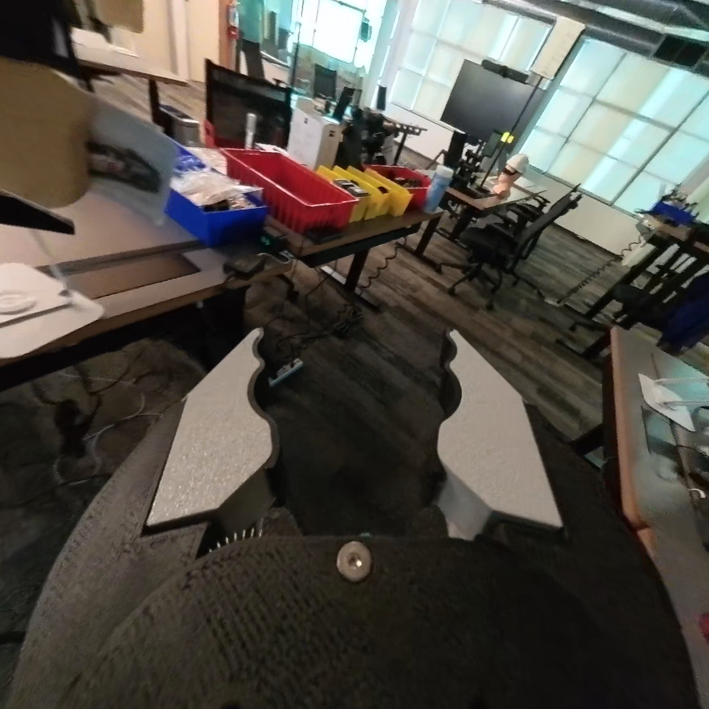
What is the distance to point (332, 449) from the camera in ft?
4.384

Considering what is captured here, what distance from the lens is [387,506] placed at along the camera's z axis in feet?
4.057

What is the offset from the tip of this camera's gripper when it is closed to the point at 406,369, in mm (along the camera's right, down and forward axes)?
(328, 106, 1716)

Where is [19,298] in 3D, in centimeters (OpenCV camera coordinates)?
(-59.9, -9.9, 53.2)

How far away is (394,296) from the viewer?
7.987 ft

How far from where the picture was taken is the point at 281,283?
2073 mm

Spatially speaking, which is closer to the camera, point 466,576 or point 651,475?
point 466,576

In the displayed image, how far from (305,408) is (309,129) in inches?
49.83

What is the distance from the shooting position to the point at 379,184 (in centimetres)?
133.5

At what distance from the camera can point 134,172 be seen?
20.59 inches

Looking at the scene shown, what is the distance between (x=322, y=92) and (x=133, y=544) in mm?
6370

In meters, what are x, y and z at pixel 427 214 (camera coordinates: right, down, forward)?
(0.384, -0.739, 1.573)

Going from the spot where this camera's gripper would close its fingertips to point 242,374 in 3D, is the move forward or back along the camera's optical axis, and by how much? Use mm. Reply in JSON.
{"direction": "back", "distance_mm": 54}

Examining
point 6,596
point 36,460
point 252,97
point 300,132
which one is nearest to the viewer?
point 6,596

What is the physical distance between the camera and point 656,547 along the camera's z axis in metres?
0.605

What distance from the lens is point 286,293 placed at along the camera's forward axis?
202.3cm

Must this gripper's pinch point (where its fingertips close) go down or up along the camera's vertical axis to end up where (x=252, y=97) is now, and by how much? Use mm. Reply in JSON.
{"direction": "up", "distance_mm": 1374}

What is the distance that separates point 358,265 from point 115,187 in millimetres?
1679

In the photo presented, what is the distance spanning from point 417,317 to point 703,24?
5.455m

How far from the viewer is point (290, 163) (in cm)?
115.8

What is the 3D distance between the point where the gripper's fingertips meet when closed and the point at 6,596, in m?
1.263

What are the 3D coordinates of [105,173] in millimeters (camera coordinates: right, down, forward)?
(-436, -318, 521)

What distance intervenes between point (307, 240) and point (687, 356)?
4993mm

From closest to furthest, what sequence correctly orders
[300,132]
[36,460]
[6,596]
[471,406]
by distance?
[471,406] → [6,596] → [36,460] → [300,132]

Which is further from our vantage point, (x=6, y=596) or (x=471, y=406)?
(x=6, y=596)

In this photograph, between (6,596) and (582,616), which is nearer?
(582,616)

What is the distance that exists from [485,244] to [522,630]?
2923mm
